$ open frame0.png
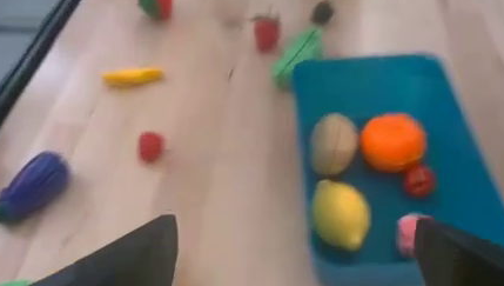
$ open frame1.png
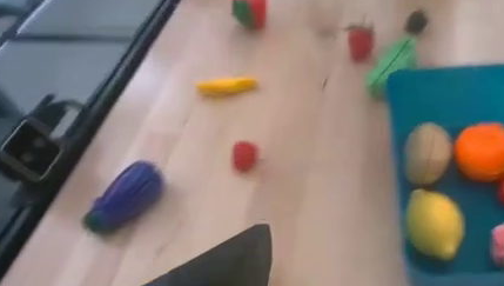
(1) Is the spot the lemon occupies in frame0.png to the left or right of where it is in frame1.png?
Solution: left
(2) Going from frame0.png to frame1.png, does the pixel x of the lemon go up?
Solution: yes
